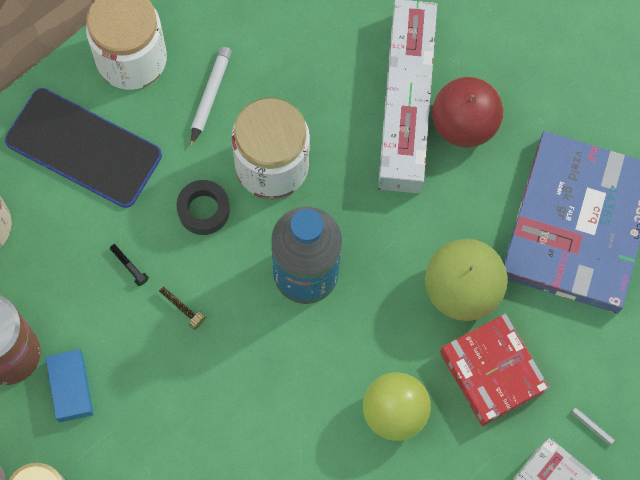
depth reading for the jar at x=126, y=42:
1.5 m
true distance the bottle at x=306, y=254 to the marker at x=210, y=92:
0.3 m
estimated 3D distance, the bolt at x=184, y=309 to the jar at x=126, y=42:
0.3 m
